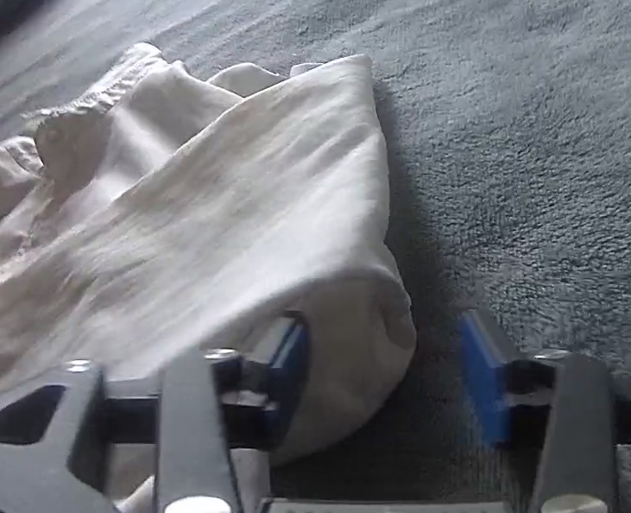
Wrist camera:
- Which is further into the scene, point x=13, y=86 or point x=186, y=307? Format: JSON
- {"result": "point x=13, y=86"}
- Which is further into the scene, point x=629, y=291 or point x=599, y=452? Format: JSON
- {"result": "point x=629, y=291"}
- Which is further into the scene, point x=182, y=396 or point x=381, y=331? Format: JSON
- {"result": "point x=381, y=331"}
